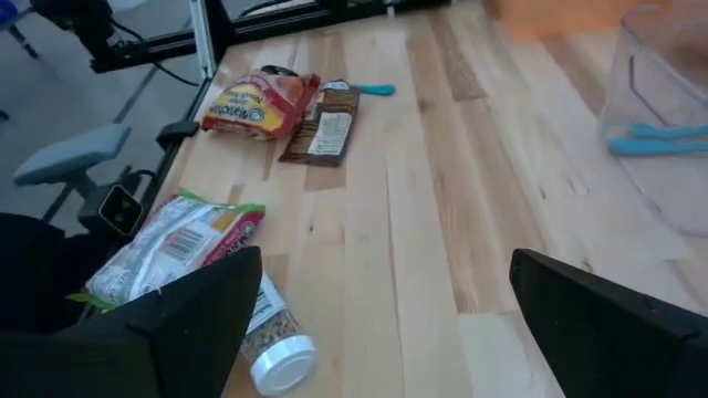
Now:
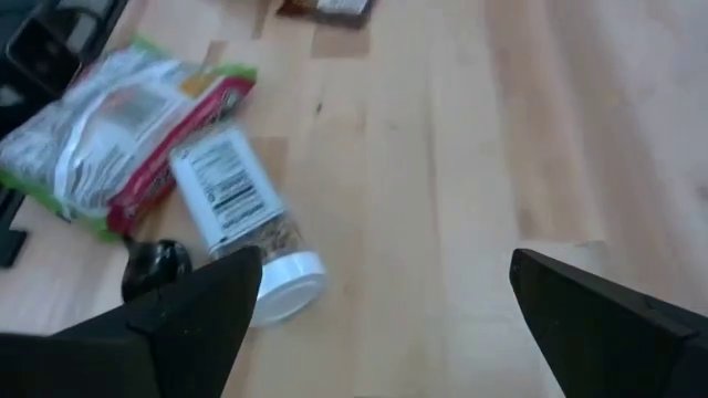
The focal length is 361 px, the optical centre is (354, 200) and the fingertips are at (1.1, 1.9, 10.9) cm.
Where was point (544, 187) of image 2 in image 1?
[471, 270]
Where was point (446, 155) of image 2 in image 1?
[403, 256]
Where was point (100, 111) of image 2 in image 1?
[160, 248]
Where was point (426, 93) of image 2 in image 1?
[387, 210]
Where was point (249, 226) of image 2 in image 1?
[261, 320]
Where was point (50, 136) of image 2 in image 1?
[126, 268]
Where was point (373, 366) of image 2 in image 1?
out of view
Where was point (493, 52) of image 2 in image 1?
[434, 175]
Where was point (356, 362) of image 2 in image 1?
out of view
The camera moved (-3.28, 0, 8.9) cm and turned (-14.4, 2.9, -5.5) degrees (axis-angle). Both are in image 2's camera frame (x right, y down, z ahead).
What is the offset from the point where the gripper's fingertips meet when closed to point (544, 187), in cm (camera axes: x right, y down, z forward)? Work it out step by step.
In image 1: (471, 270)
Lens distortion: small
Corrected for the turn = (471, 270) rotated by (14.4, -2.9, 5.5) degrees = (446, 188)
Disparity in x = 446 - 544 = -98 px
Pixels from centre = 446 - 354 = 92 px
Depth = (focal length · move right - pixels from centre · move ahead) / disparity = (361 · (-3.28) - 92 · 8.9) / (-98) = (-1184.08 - 818.8) / (-98) = -2002.88 / (-98) = 20.4 cm
Right of the camera ≈ 10.9 cm
Down from the camera ≈ -0.8 cm
From the fingertips = (right, down, depth) - fingertips = (10.9, -0.8, 20.4) - (1.1, 1.9, 10.9) = (9.8, -2.7, 9.5) cm
Would closing now pinch that exact spot? no
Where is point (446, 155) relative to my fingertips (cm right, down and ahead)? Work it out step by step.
In image 1: (403, 256)
Lens distortion: small
Corrected for the turn = (403, 256) rotated by (14.4, -2.9, 5.5) degrees = (383, 168)
Disparity in x = 383 - 446 = -63 px
Pixels from centre = 383 - 354 = 29 px
Depth = (focal length · move right - pixels from centre · move ahead) / disparity = (361 · (-3.28) - 29 · 8.9) / (-63) = (-1184.08 - 258.1) / (-63) = -1442.18 / (-63) = 22.9 cm
Right of the camera = (x - centre x) · depth / focal length = (446 - 354) · 22.9 / 361 = 5.8 cm
Down from the camera = (y - centre y) · depth / focal length = (155 - 200) · 22.9 / 361 = -2.9 cm
From the fingertips = (right, down, depth) - fingertips = (5.8, -2.9, 22.9) - (1.1, 1.9, 10.9) = (4.7, -4.8, 12.0) cm
Would closing now pinch that exact spot? no
